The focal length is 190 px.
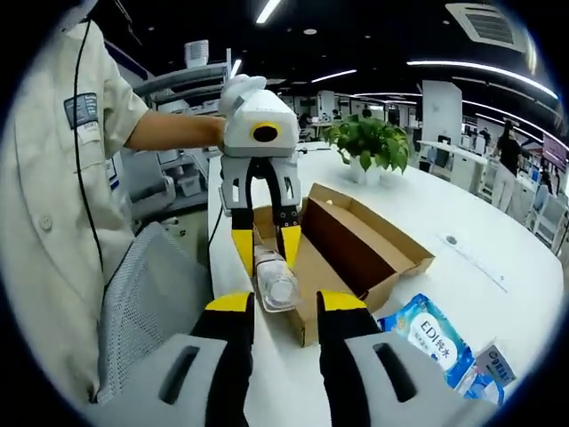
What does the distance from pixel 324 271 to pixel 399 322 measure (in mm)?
184

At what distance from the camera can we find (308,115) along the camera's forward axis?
5890 mm

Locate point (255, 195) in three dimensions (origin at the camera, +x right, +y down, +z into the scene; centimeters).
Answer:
(-11.6, -5.8, 71.8)

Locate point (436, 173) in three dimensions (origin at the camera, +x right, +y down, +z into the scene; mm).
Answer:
(3169, -765, 2956)

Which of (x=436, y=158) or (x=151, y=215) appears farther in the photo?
(x=436, y=158)

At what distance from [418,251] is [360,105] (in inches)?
257.39

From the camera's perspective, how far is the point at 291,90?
18.474ft

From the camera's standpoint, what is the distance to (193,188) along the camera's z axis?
7.631 feet

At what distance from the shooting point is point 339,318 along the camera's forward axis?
0.236 feet

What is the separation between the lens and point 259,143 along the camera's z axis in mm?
174

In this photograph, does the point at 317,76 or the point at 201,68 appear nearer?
the point at 201,68

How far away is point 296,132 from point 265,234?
0.318 meters

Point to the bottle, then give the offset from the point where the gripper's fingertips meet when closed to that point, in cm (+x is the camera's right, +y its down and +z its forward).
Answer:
(275, 283), offset (-1.8, -0.6, -0.8)

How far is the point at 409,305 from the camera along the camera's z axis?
0.688 ft

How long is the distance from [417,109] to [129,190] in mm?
6804

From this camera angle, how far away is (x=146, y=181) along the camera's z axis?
1.664 meters

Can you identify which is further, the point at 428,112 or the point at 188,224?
the point at 428,112

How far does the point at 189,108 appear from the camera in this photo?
106.85 inches

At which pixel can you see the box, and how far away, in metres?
(361,244), 0.297 metres

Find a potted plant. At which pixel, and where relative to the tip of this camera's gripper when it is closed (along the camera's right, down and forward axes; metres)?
[368,143], offset (0.298, -0.304, 0.492)
